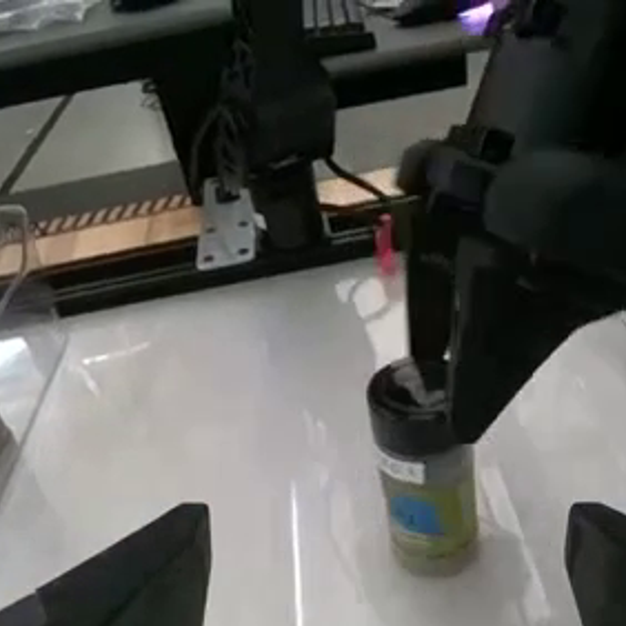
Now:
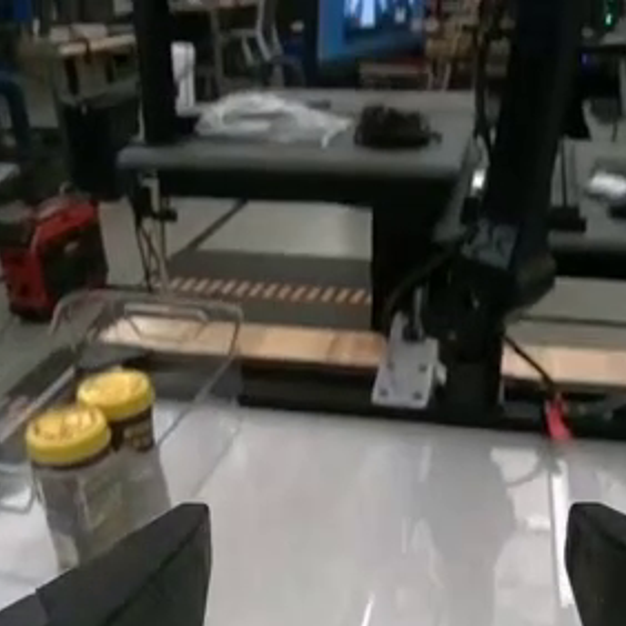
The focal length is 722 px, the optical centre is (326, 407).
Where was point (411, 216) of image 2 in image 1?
[199, 76]
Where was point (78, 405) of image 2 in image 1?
out of view
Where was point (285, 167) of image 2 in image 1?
[43, 55]
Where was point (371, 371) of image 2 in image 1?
[192, 242]
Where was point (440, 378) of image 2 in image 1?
[261, 228]
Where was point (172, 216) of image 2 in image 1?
out of view
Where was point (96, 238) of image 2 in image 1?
out of view
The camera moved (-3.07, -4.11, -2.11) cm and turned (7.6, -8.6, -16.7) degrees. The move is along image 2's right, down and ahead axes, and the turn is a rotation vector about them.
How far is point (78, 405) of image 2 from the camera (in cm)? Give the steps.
Match in image 1: out of view, so can't triangulate
Estimated depth: about 45.9 cm
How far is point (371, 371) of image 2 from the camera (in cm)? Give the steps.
Match in image 1: (192, 242)
Lens distortion: small
With the camera's turn undone = (192, 242) rotated by (-7.6, 8.6, 16.7) degrees = (340, 326)
Disparity in y = 326 - 371 = -45 px
Pixels from centre = 326 - 407 = -81 px
Depth = (focal length * move down - pixels from centre * move ahead) / disparity = (722 * (-4.11) - (-81) * (-2.11)) / (-45) = (-2967.42 - 170.91) / (-45) = -3138.33 / (-45) = 69.7 cm
